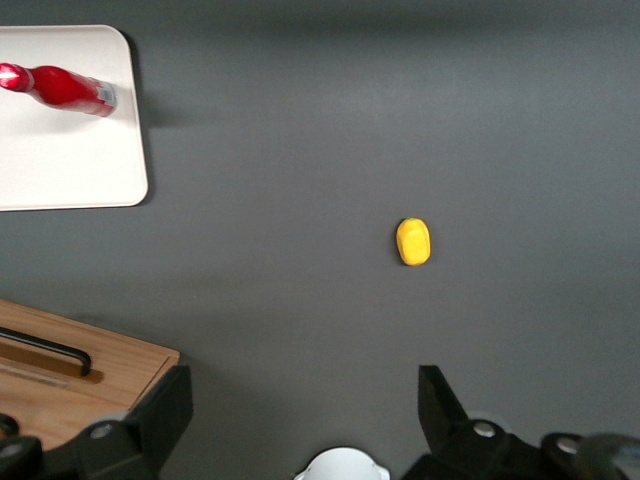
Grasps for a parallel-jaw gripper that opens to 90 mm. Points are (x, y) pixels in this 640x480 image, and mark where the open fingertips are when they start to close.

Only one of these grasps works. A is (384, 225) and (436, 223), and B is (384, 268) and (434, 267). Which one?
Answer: A

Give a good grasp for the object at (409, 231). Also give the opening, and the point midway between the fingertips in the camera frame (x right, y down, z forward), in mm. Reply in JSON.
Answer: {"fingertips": [[389, 241], [431, 238]], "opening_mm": 71, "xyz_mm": [144, -1, 645]}

